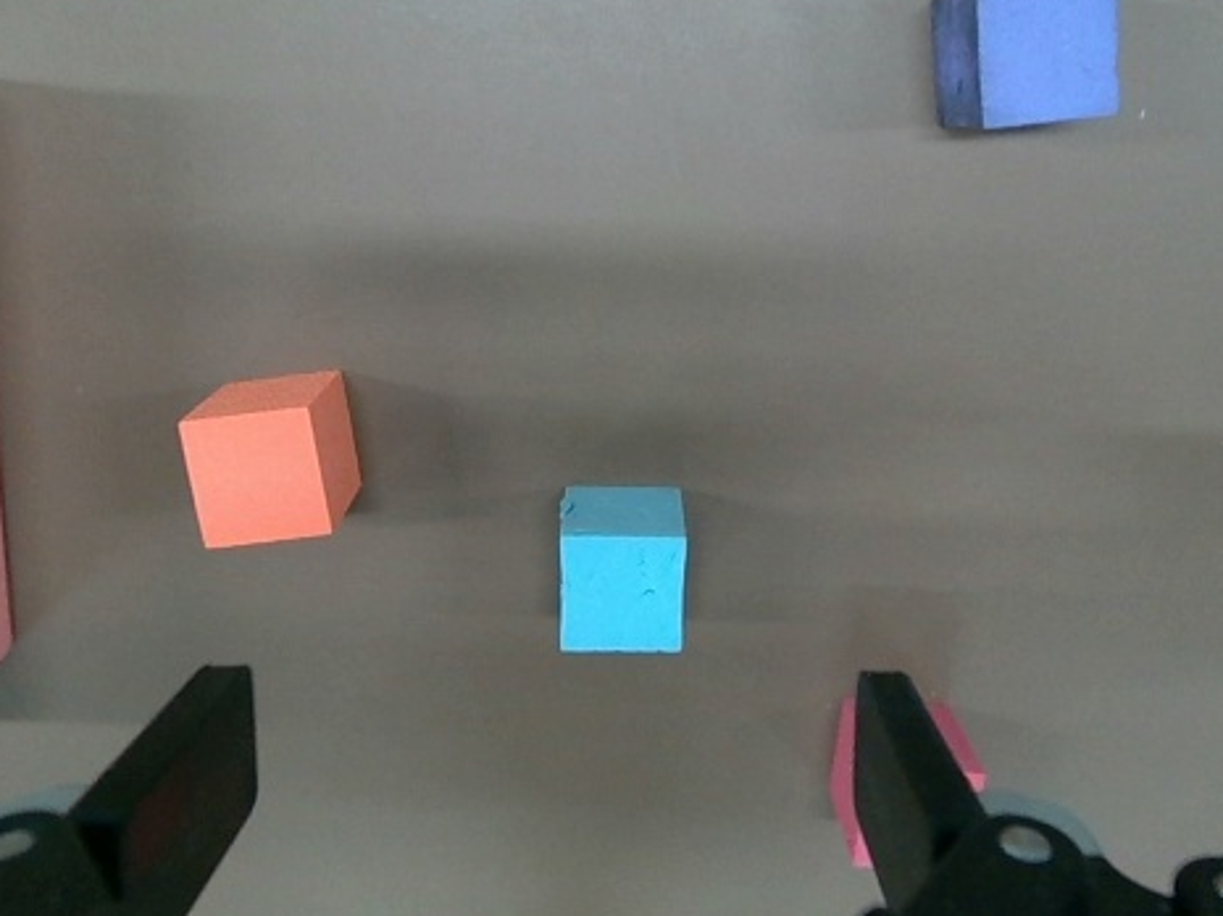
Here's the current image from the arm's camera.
To stack the blue block at 1027,48 on top of the orange block at 266,443, which way across the picture must the blue block at 1027,48 be moved, right or left?
=> left
Where, left or right, would the orange block at 266,443 be in a top-bottom flipped copy of the picture?
=> left
Would the blue block at 1027,48 survive a crop that discards the right half of the image?
=> no
